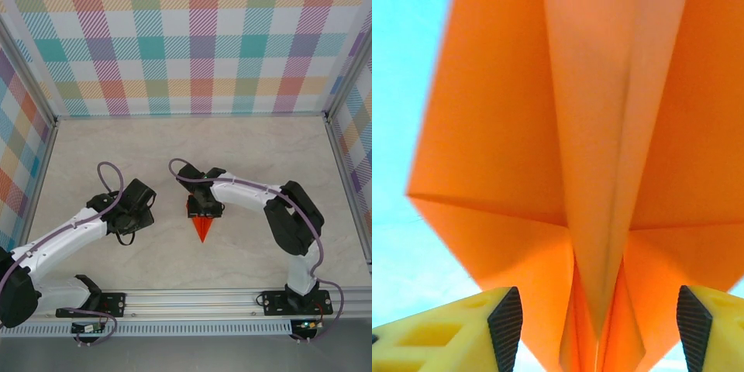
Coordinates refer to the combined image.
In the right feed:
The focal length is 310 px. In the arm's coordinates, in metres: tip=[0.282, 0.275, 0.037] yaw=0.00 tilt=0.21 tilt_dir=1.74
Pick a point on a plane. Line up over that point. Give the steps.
Plane: at (605, 156)
Where the gripper would land: (599, 297)
Gap right in the picture ≈ 0.002 m
Gap up in the picture ≈ 0.044 m
Picture right, in the arm's axes = (cos(yaw), sin(yaw)) = (cos(0.00), sin(0.00)) = (1.000, 0.000)
Picture up, in the arm's axes = (-sin(yaw), cos(yaw)) = (0.000, 1.000)
Move = gap right × picture right + gap up × picture up = 0.002 × (1.000, 0.000) + 0.044 × (0.000, 1.000) = (0.002, 0.044) m
Target = tip + move = (0.282, 0.275) + (0.002, 0.044) = (0.284, 0.319) m
Distance to move = √(0.002² + 0.044²) = 0.044 m
Already lined up (within 0.02 m)? 0.044 ≥ 0.02, so no
